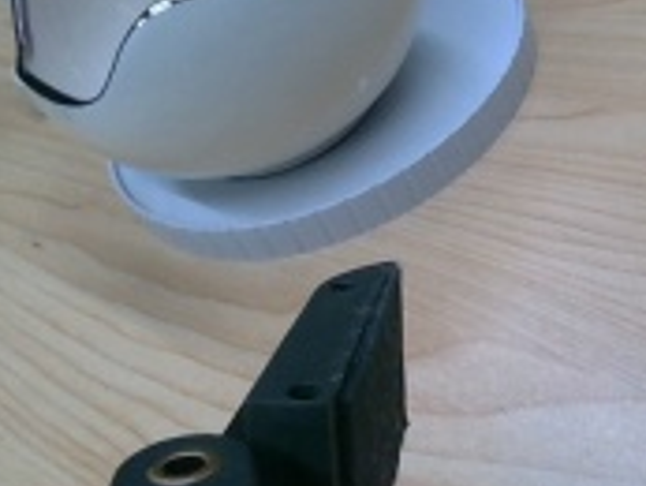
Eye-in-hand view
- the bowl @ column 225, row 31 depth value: 220 mm
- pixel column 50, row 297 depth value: 317 mm
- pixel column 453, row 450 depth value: 200 mm
